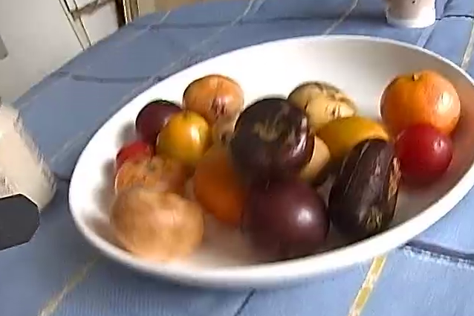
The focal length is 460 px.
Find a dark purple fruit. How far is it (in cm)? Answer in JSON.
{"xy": [273, 139], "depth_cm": 19.3}
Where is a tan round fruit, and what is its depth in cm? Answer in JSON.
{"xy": [157, 221], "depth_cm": 20.6}
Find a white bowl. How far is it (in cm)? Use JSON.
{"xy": [302, 61], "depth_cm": 35.1}
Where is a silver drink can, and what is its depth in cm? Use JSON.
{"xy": [1, 158], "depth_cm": 29.7}
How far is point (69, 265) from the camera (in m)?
0.276
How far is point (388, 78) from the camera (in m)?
0.307
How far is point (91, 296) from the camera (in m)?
0.249
